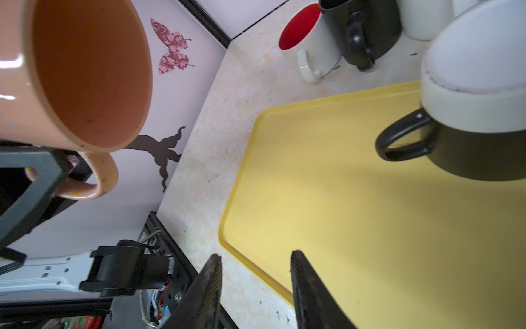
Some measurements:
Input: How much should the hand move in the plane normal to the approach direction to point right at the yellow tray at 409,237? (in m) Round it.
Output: 0.15 metres right, 0.05 metres down
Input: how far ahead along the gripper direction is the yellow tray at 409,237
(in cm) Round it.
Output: 6 centimetres
